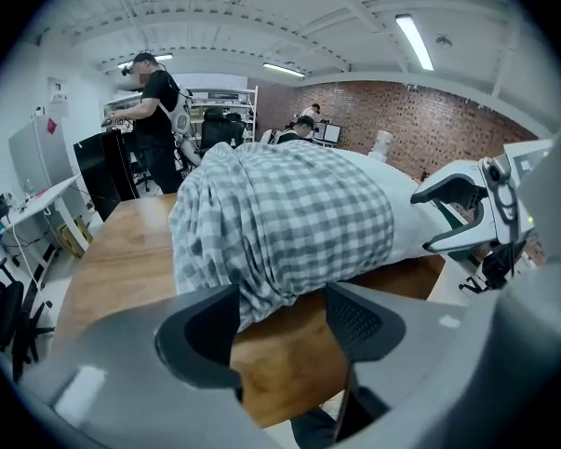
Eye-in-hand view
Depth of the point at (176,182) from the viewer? ~1059 mm
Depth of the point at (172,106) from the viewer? ~701 mm
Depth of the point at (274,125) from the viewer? ~4813 mm
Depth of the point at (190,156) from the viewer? ~1050 mm
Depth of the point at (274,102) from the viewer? ~4454 mm
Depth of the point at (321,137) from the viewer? ~3016 mm
